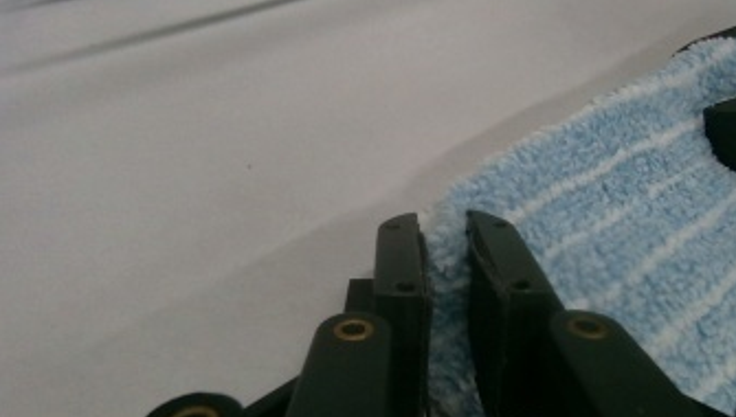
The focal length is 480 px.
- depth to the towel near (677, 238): 10 cm.
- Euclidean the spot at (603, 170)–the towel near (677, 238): 2 cm.
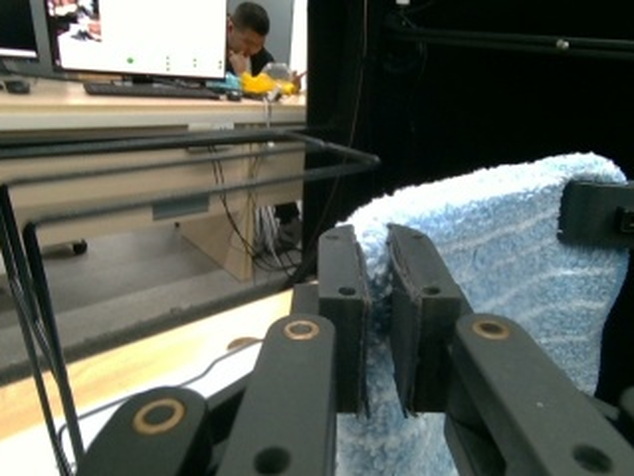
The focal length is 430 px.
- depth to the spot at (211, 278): 184 cm.
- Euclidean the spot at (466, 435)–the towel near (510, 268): 11 cm.
